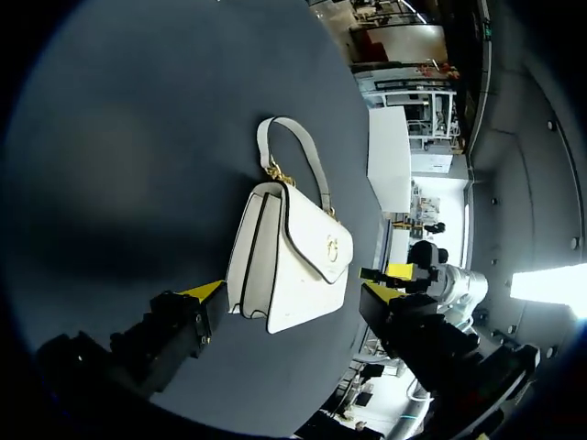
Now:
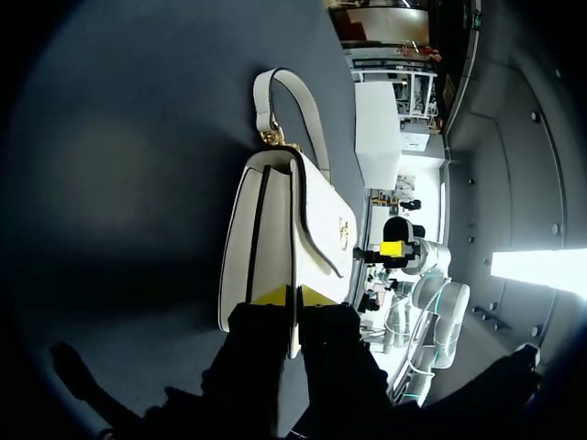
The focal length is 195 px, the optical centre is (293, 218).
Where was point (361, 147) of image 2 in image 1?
[374, 172]
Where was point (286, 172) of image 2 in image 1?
[279, 197]
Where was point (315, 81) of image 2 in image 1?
[320, 115]
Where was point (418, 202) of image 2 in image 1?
[442, 224]
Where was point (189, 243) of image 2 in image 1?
[206, 242]
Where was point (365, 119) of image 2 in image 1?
[378, 145]
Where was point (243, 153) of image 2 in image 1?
[250, 183]
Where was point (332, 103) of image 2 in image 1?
[339, 133]
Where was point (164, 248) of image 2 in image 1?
[189, 243]
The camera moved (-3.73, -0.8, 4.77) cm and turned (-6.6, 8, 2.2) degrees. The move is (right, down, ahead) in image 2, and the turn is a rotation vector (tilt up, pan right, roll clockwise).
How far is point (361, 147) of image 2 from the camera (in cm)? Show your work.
Match in image 1: (374, 172)
Lens distortion: too large to triangulate
Estimated depth ≈ 55.0 cm
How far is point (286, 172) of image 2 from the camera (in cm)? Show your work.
Match in image 1: (279, 197)
Lens distortion: small
With the camera's turn undone = (279, 197) rotated by (6.6, -8, -2.2) degrees = (249, 174)
Parallax in x = 249 - 286 = -37 px
Pixels from centre = 249 - 293 = -44 px
Depth = (focal length · move right - pixels from centre · move ahead) / parallax = (195 · (-3.73) - (-44) · 4.77) / (-37) = (-727.35 - (-209.88)) / (-37) = -517.47 / (-37) = 14.0 cm
